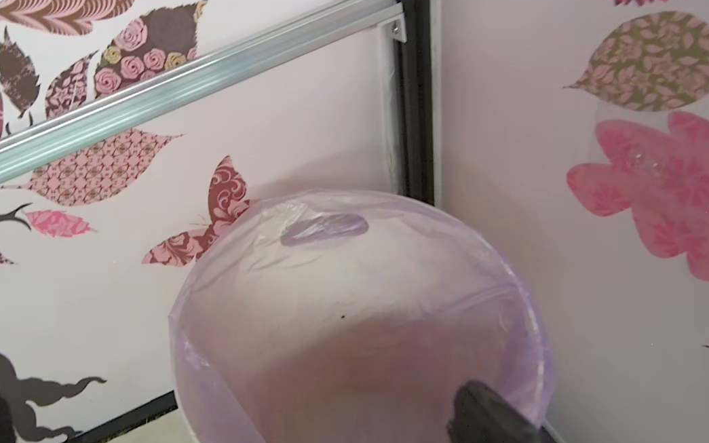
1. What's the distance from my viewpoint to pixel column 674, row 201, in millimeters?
377 mm
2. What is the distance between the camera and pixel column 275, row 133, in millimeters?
539 mm
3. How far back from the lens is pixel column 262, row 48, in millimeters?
443 mm
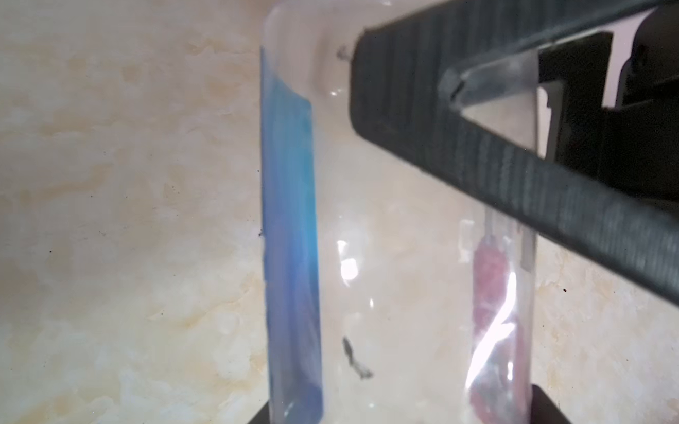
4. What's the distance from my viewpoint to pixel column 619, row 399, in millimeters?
372 mm
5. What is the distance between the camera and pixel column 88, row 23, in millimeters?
362 mm
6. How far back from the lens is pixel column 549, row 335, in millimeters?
380 mm
